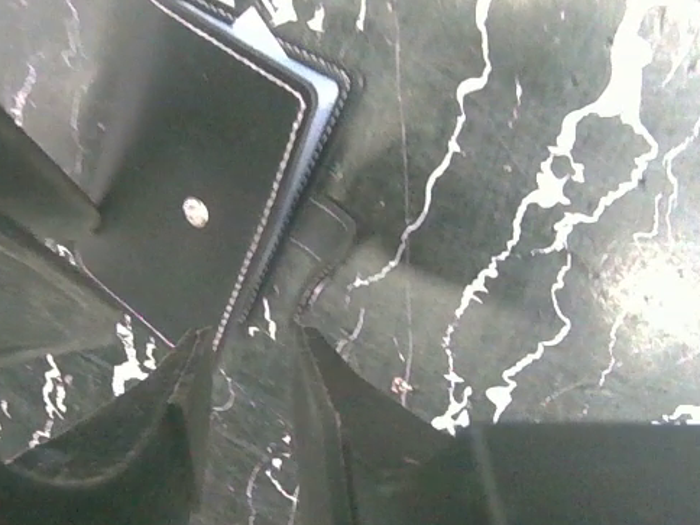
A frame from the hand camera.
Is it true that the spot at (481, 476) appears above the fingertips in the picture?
No.
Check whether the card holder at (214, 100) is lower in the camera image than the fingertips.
No.
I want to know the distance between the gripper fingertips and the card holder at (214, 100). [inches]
About 2.8 in.
